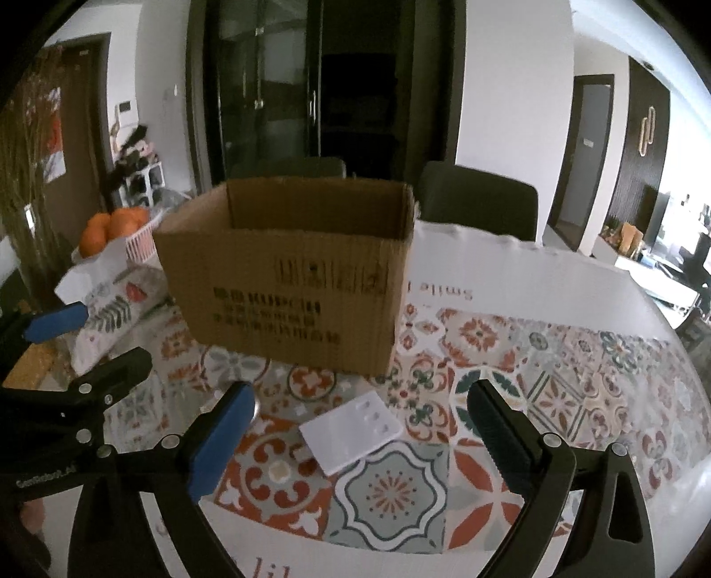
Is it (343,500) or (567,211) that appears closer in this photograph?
(343,500)

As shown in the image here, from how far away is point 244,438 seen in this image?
0.210 metres

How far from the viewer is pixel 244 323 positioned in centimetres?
24.9

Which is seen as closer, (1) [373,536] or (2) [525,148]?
(1) [373,536]

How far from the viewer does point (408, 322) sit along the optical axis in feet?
1.099

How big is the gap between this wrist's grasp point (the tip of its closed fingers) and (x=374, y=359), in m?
0.120

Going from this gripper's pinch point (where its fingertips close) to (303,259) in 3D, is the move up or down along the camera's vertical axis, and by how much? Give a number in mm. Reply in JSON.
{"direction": "up", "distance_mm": 69}

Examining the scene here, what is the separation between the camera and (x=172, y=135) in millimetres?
1222

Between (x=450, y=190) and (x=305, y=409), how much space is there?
69.7cm

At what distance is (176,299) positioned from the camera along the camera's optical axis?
245mm

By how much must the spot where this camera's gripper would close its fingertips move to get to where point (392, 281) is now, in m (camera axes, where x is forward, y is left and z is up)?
(0.059, -0.022, 0.053)

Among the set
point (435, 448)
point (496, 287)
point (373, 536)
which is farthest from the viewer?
point (496, 287)

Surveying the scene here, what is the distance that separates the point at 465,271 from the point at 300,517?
0.414 meters

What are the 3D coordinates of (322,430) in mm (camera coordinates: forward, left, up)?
(207, 31, -102)

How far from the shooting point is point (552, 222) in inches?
113.23

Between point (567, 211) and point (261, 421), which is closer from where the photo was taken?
point (261, 421)

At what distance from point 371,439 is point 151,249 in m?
0.564

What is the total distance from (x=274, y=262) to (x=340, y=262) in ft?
0.166

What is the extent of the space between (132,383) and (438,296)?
1.189 feet

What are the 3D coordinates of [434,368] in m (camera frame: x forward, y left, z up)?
(0.280, -0.080, -0.066)

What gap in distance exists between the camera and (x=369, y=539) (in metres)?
0.149

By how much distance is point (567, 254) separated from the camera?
52.0 cm

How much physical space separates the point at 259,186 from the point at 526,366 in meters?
0.390

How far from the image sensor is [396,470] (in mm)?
196

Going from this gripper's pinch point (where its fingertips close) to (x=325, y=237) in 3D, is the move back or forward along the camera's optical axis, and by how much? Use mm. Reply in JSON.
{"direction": "forward", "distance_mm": 44}

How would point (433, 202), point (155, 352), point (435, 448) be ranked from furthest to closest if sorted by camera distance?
1. point (433, 202)
2. point (155, 352)
3. point (435, 448)

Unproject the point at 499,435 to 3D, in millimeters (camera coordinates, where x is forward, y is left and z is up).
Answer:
(79, -48, -45)
